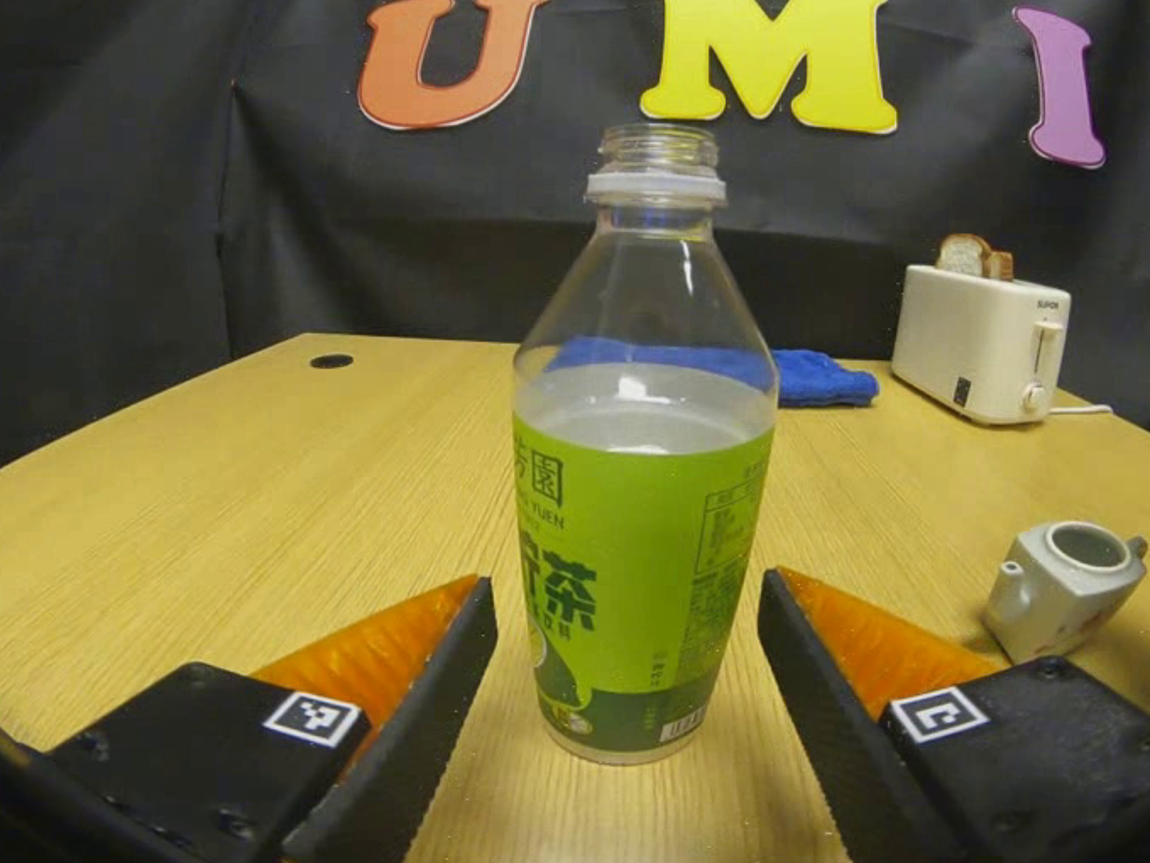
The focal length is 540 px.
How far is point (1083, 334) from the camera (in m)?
0.587
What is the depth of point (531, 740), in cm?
13.9
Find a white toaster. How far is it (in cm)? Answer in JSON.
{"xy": [981, 332], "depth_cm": 42.6}
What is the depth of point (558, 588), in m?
0.115
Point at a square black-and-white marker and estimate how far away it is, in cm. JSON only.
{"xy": [312, 716], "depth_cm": 6.2}
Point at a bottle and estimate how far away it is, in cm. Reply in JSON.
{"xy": [643, 400], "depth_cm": 10.1}
